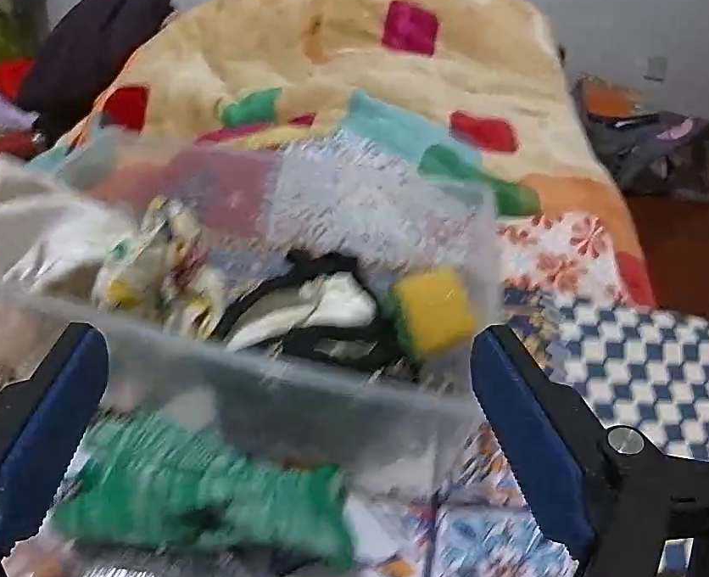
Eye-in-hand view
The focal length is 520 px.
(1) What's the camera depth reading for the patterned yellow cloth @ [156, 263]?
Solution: approximately 22.8 cm
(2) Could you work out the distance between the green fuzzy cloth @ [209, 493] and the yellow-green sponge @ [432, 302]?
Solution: approximately 11.1 cm
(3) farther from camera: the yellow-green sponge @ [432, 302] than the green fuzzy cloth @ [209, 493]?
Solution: yep
